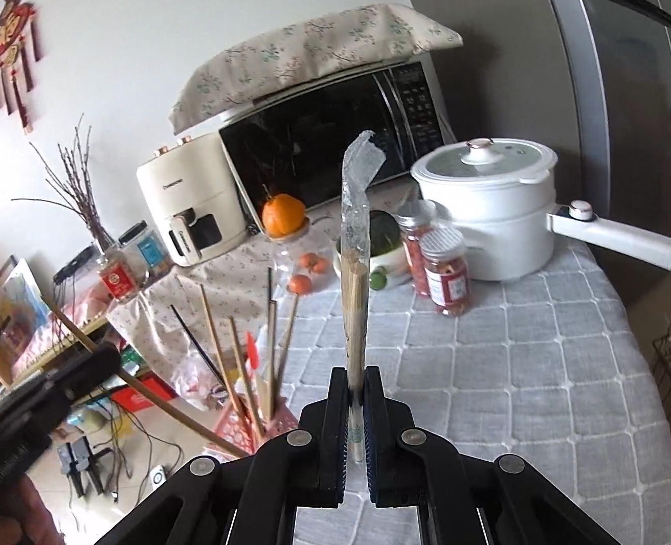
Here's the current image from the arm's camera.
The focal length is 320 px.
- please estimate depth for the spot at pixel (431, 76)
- It's about 31.4 in away.
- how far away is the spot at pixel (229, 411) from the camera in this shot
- The depth is 12.1 in.
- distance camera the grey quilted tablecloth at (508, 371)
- I'd say 12.7 in.
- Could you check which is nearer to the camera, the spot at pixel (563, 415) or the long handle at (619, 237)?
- The spot at pixel (563, 415), I think.
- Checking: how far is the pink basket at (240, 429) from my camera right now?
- It's about 12.3 in away.
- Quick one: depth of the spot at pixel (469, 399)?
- Maybe 12.5 in.
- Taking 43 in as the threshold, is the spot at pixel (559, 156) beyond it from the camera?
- no
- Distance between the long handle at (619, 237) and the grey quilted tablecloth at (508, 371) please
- roughly 9.4 in
